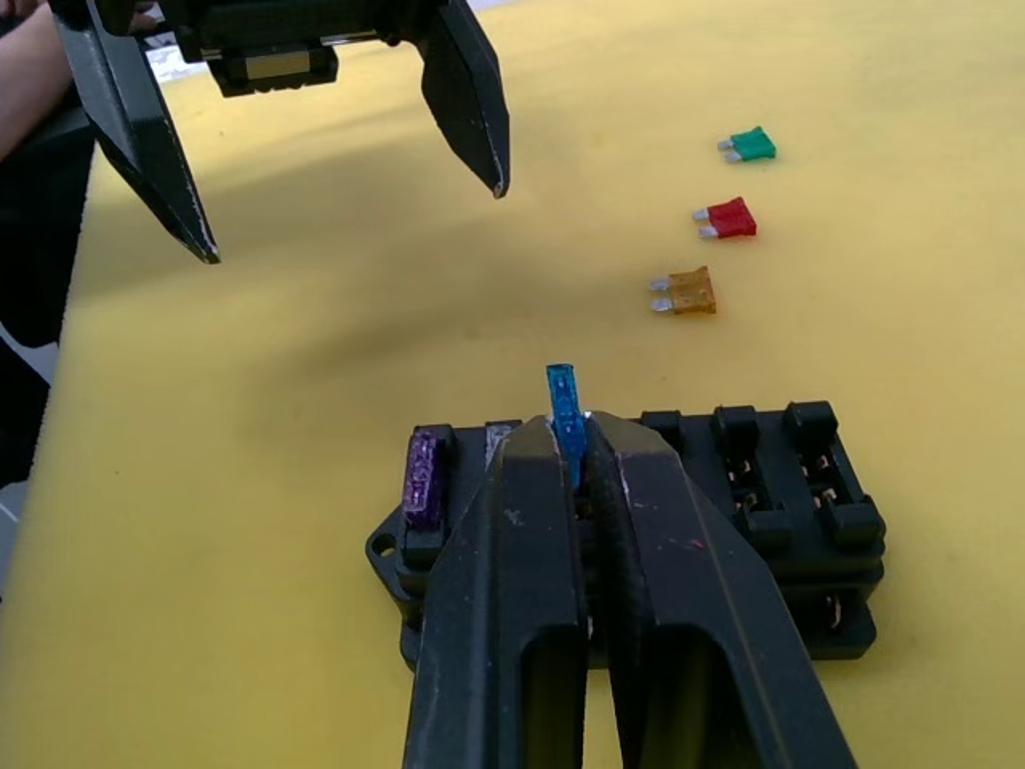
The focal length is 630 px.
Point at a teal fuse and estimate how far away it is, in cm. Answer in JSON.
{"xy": [753, 144], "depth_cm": 24.4}
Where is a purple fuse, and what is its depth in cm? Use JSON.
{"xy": [422, 495], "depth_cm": 11.9}
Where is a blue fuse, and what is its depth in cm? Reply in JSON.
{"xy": [567, 417], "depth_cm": 11.2}
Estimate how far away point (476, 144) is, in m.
0.172
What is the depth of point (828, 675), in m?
0.123
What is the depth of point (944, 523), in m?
0.140
